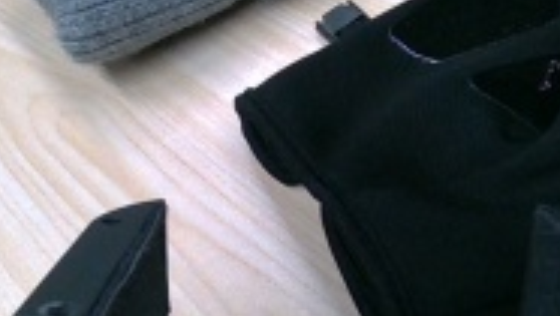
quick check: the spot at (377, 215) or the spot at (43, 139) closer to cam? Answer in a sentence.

The spot at (377, 215) is closer.

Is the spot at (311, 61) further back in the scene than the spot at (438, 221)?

Yes

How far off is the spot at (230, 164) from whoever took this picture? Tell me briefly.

Close to 17.8 cm.

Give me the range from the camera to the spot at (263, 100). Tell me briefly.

Maybe 16.9 cm.

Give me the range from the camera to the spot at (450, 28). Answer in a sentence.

The camera is 17.8 cm from the spot at (450, 28).

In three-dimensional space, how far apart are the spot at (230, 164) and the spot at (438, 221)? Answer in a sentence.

They're about 6.4 cm apart.

